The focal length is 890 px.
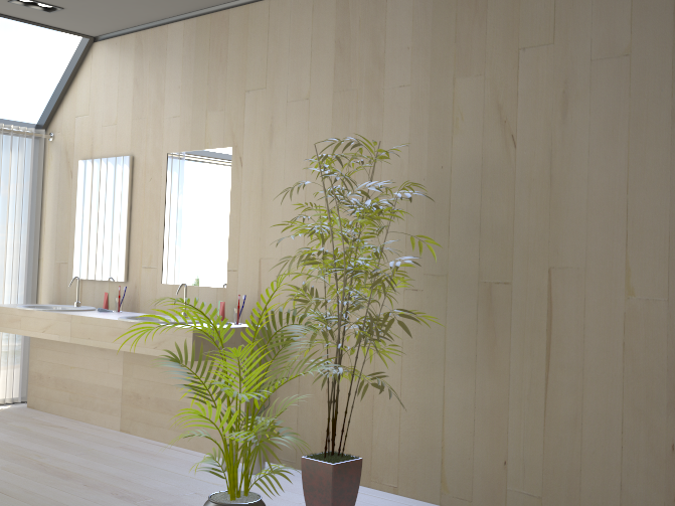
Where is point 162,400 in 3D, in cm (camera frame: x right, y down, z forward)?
(-109, 92, 562)

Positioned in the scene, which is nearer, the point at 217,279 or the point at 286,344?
the point at 286,344

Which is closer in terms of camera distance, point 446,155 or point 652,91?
point 652,91

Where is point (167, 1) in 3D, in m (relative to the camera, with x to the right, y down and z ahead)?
(-1.06, -1.57, 5.55)

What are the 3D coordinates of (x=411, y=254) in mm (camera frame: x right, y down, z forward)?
(378, 4, 4504)

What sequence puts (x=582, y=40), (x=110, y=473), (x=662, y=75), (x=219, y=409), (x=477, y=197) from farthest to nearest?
(x=110, y=473), (x=477, y=197), (x=582, y=40), (x=662, y=75), (x=219, y=409)

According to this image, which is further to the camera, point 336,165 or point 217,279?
point 217,279

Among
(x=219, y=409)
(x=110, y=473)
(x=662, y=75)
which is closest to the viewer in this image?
(x=219, y=409)

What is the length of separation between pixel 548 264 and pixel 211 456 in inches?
66.5

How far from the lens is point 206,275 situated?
5.59 metres

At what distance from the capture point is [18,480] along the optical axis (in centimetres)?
456

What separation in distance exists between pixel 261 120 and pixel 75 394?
8.05ft

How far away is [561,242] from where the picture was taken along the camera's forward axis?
394 cm

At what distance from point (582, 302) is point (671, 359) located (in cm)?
45

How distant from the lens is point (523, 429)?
4.04 metres

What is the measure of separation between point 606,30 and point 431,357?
5.70ft

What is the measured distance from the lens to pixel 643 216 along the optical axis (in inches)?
145

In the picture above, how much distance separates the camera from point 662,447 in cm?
361

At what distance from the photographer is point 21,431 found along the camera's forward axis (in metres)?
5.83

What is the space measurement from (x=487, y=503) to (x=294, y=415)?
130cm

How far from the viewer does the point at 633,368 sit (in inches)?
146

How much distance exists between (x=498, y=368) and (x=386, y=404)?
704 mm

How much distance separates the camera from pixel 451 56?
438cm
